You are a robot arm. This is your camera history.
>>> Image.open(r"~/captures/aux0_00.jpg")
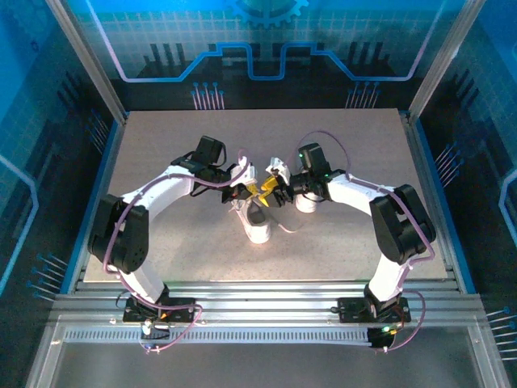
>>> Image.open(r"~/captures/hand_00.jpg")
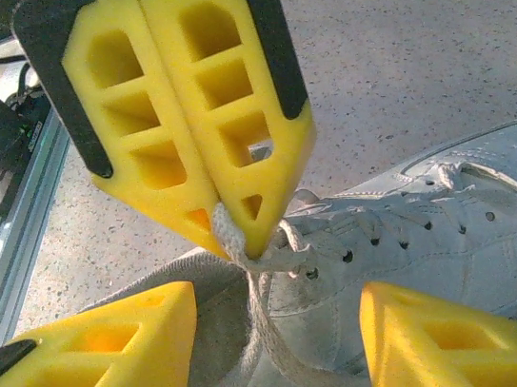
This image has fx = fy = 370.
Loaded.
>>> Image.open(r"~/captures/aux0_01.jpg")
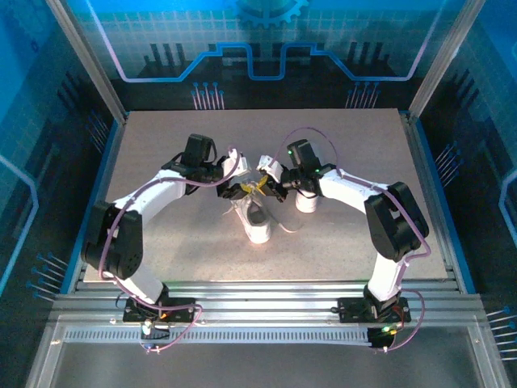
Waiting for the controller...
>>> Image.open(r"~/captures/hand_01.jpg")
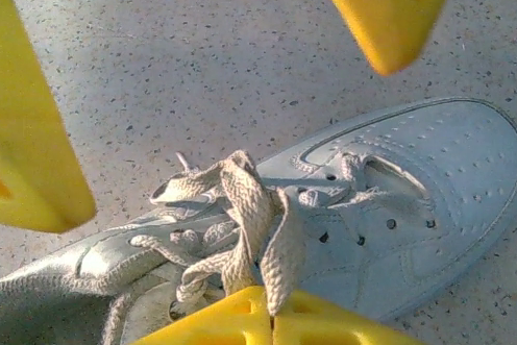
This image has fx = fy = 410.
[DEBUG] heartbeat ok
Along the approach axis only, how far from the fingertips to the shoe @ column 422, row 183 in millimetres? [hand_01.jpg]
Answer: 60
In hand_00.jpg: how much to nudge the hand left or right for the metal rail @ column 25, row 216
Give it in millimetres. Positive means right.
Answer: -229
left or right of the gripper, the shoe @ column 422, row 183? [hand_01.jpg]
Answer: right
